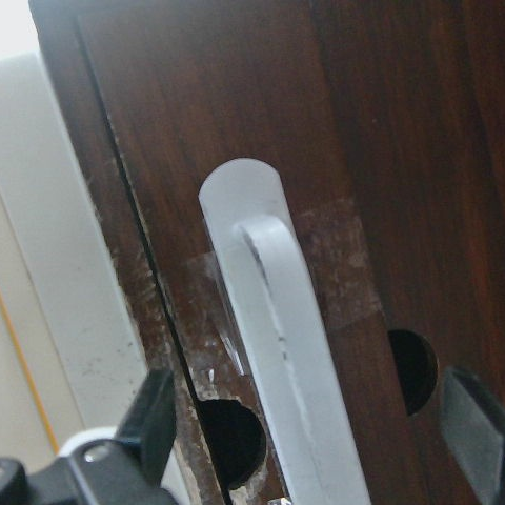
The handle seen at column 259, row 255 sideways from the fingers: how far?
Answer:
0.015 meters left
